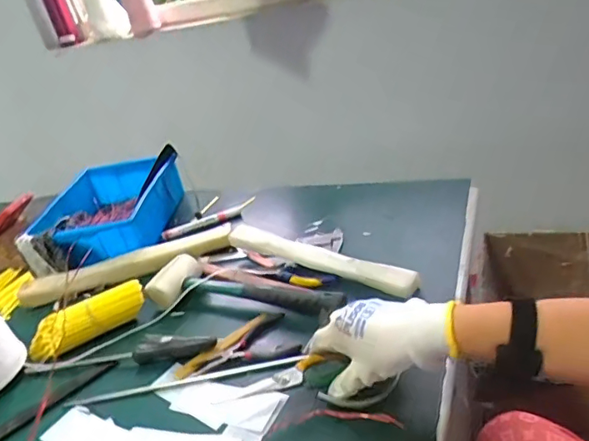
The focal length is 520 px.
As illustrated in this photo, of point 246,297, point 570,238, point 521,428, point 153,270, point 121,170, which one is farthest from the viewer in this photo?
point 570,238

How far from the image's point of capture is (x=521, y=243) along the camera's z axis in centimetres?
128.0

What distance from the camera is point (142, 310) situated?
2.394ft

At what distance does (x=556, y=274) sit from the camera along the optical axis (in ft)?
4.36

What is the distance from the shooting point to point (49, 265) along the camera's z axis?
2.781ft

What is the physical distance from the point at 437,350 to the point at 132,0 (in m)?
1.33

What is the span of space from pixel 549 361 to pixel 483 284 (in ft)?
2.61

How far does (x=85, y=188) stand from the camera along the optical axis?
44.36 inches

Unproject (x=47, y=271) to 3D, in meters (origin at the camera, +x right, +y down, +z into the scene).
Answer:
(-0.397, 0.082, 0.851)

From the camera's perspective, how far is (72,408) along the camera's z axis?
601 mm

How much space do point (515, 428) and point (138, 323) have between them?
0.50m

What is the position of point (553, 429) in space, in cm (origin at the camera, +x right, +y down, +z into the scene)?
(29.7, 24.1, 58.2)

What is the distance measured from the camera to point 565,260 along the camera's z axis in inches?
51.03

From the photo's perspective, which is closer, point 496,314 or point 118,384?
point 496,314

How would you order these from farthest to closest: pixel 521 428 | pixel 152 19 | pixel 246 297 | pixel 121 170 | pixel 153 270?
pixel 152 19, pixel 121 170, pixel 153 270, pixel 246 297, pixel 521 428

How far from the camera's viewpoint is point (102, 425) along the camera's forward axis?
57.2 cm

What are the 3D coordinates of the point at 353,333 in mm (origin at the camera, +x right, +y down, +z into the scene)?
(54, 104, 473)

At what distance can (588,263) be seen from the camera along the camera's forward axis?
1.28 metres

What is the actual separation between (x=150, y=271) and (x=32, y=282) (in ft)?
0.59

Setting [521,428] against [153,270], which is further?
[153,270]

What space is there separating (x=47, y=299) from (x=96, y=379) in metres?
0.24

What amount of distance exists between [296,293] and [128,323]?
251 mm

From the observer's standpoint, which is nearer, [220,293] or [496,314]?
[496,314]
